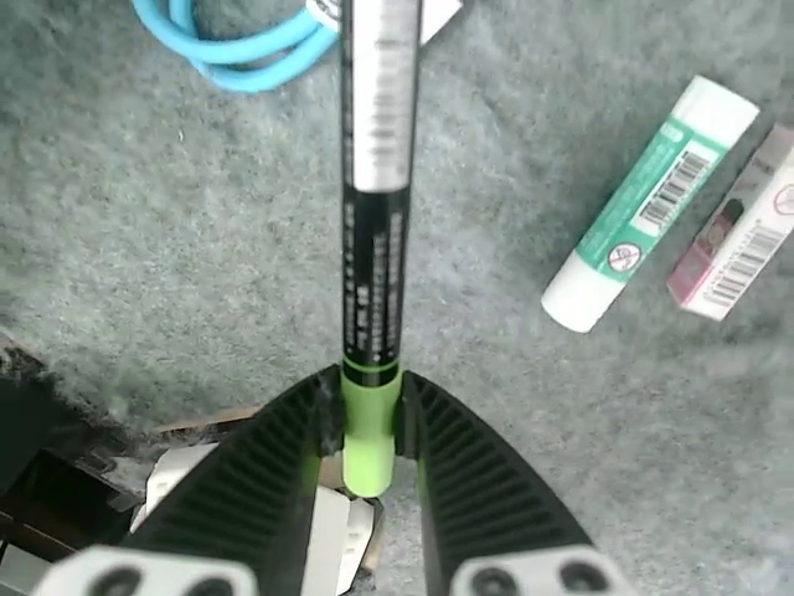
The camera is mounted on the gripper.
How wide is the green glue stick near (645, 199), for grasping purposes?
1.9 centimetres
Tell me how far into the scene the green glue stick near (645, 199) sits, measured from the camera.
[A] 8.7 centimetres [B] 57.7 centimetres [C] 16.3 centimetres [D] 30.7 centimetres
[C] 16.3 centimetres
